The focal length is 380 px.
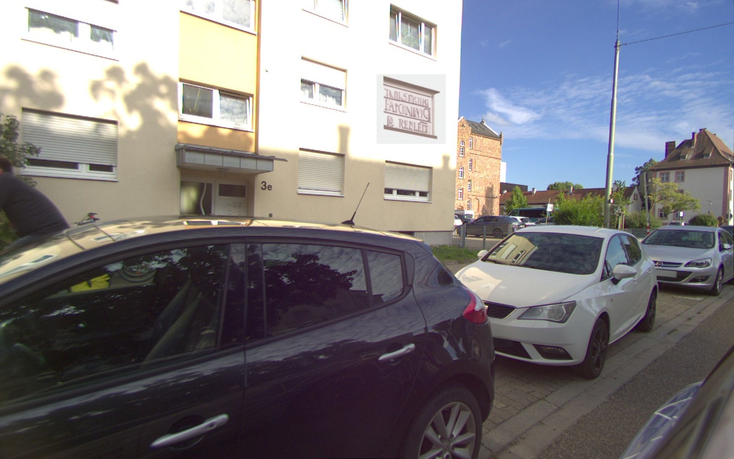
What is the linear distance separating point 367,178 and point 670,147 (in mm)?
84780

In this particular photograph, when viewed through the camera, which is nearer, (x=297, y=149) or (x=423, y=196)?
(x=297, y=149)

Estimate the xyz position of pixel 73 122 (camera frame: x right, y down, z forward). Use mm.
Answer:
(-6598, -2250, 8681)

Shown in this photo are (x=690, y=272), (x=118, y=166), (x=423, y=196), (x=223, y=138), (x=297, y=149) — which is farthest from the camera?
(x=423, y=196)

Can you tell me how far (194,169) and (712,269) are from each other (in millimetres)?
12508

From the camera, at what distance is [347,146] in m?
12.8

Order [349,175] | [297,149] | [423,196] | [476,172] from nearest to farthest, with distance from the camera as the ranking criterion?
[297,149], [349,175], [423,196], [476,172]

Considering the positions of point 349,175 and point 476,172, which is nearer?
point 349,175

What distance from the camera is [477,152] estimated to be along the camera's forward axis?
7226 centimetres

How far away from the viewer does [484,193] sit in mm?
73793

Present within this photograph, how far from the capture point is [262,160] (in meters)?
10.0

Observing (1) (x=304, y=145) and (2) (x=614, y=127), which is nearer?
(1) (x=304, y=145)

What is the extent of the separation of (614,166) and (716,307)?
14.5 metres

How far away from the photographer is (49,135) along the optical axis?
27.7 ft

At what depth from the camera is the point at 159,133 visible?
377 inches

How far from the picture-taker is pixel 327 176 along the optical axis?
497 inches

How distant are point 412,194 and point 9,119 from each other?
38.1 feet

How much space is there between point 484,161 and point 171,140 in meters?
70.6

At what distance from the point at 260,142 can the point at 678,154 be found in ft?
283

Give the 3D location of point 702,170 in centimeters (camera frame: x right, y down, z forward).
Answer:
(5937, -918, 6629)

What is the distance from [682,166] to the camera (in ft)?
224

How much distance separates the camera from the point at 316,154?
12.3 m

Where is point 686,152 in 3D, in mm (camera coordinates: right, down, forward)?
(58940, -12704, 69066)
